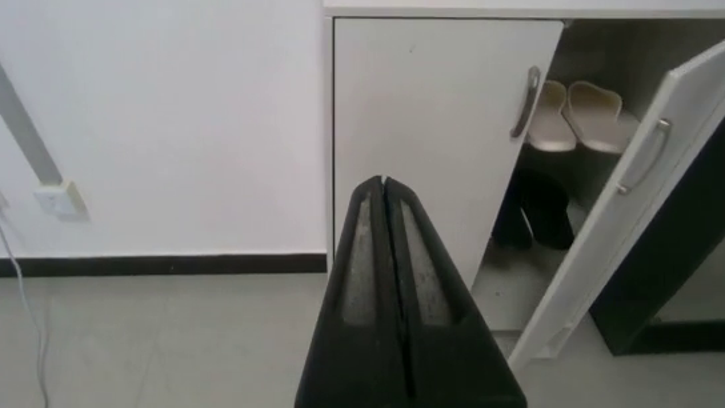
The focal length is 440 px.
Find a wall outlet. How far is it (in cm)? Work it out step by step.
Position in the image: (60, 200)
Endpoints: (40, 205), (79, 197)
Size in the image = sqrt((79 - 40)^2 + (205 - 197)^2) = 40 px
Real size ≈ 7.7 cm
Depth = focal length * real size / size in the image = 440 * 7.7 / 40 = 84.7 cm
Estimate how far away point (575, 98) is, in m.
0.637
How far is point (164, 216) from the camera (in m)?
0.928
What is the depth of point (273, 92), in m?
0.746
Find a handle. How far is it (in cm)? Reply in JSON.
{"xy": [533, 74], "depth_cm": 45.3}
